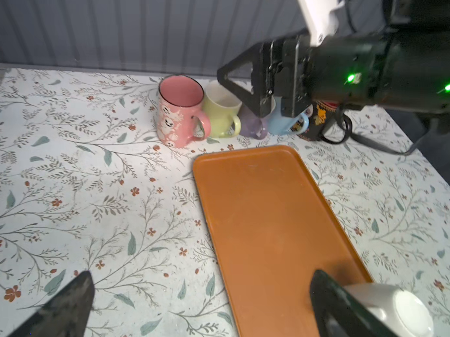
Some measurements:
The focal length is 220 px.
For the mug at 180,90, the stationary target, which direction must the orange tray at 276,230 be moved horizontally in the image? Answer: left
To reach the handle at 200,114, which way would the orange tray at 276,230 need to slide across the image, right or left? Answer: left
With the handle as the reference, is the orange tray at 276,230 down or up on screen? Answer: down
